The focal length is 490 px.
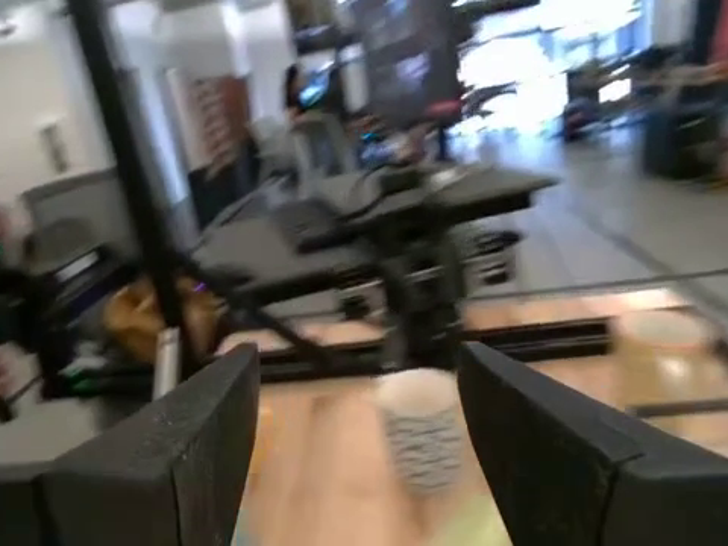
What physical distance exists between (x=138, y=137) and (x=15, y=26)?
4.901 metres

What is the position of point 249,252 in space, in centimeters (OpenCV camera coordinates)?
(-28.1, -5.0, 118.4)

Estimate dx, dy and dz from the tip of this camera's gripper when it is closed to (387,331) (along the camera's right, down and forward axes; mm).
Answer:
(37, 76, 699)

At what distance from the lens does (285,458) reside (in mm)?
579

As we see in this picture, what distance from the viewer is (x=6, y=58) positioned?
4111mm

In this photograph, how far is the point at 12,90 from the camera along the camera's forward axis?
13.707 ft

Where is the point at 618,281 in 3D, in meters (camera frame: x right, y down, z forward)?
(1.420, 0.048, 2.898)

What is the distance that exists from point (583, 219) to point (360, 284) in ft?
12.711

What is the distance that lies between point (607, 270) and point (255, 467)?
2.947m

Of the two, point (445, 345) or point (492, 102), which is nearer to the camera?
point (445, 345)

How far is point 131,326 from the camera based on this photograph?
129.6 cm

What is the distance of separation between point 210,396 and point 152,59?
5632 mm

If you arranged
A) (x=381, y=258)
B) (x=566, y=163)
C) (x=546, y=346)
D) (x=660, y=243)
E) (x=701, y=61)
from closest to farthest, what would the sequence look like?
(x=381, y=258) → (x=546, y=346) → (x=660, y=243) → (x=701, y=61) → (x=566, y=163)

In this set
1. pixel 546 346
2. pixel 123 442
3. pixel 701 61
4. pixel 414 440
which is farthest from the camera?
pixel 701 61

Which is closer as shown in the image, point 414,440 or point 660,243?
point 414,440

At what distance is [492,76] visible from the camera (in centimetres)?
501.7

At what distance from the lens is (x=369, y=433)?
23.78 inches

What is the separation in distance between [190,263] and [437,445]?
41.7cm

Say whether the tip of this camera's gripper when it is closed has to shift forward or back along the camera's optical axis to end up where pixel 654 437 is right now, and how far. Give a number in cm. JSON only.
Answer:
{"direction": "back", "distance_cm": 4.2}

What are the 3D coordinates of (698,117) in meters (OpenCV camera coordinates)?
(2.736, -1.278, 4.295)

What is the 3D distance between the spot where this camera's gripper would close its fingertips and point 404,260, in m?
0.408

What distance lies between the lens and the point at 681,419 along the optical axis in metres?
0.560

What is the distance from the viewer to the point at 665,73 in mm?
4542

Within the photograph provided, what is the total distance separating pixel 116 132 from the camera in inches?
23.96

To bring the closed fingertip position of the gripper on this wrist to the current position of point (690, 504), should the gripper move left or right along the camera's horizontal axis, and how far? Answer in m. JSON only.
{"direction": "right", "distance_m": 0.033}

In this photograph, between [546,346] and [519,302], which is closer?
[546,346]

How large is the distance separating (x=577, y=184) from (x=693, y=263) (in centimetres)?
213.3
